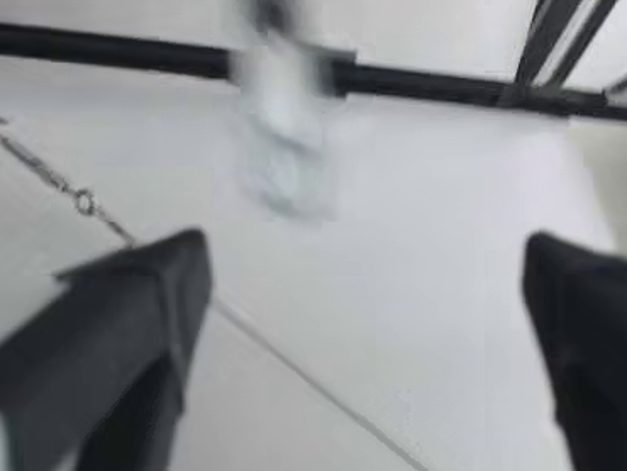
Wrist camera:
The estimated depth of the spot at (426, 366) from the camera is 27.3 inches.
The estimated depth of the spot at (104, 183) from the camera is 30.8 inches.
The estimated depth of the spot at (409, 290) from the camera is 29.6 inches.
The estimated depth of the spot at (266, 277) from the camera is 29.0 inches.
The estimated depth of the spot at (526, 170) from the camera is 35.3 inches.
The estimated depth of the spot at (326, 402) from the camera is 25.8 inches.
